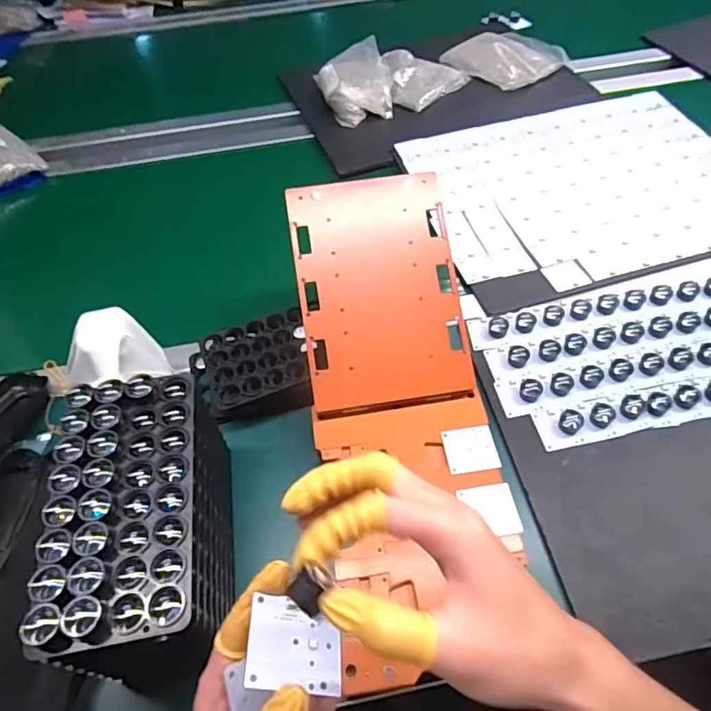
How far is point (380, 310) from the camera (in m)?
0.529
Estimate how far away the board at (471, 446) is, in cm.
49.7
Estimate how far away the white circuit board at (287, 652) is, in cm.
25.7
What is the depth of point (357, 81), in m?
0.882
